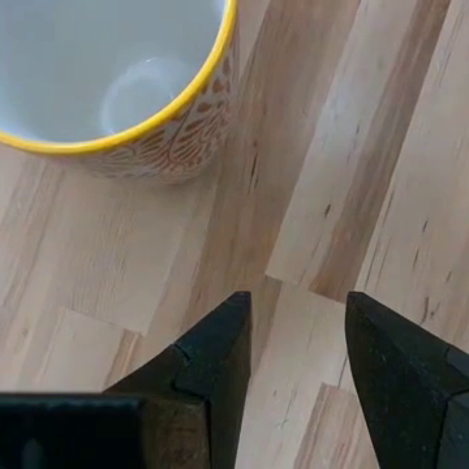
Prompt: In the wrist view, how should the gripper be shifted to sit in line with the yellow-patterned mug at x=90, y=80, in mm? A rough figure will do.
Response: left by 95 mm, up by 58 mm

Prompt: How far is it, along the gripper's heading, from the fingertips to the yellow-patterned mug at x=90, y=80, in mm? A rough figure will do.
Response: 118 mm

